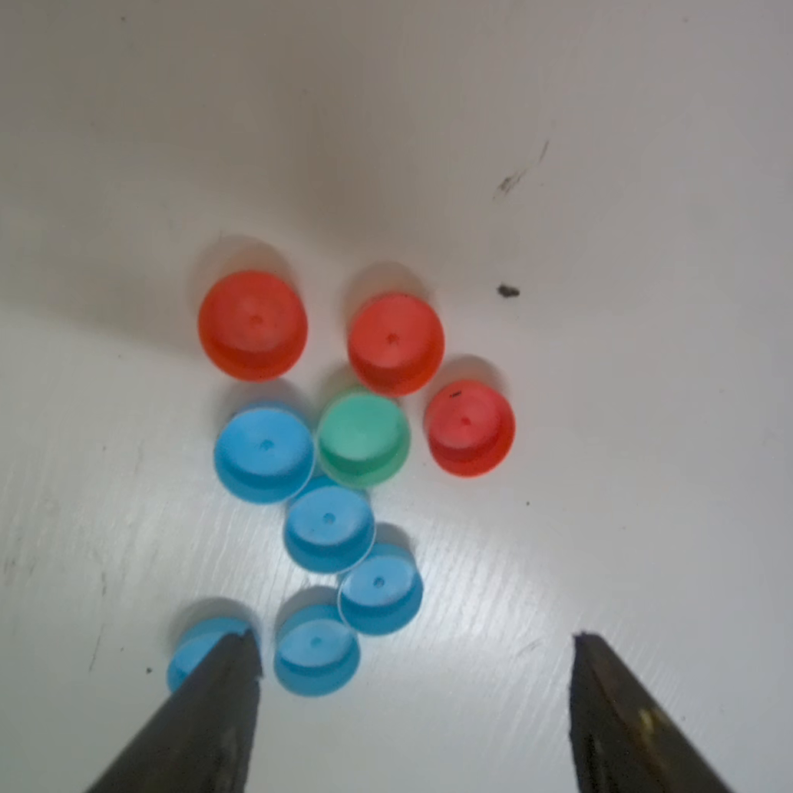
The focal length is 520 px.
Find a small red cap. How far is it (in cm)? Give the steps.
Location: (254, 322)
Edges: (198, 325), (307, 325)
Apparent size = 307 − 198 = 109 px
Actual size ≈ 2.7 cm
Distance from the camera = focal length × actual size ÷ apparent size = 520 × 2.7 ÷ 109 = 12.9 cm
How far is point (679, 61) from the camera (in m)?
0.140
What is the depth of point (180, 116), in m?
0.120
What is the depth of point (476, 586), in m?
0.170
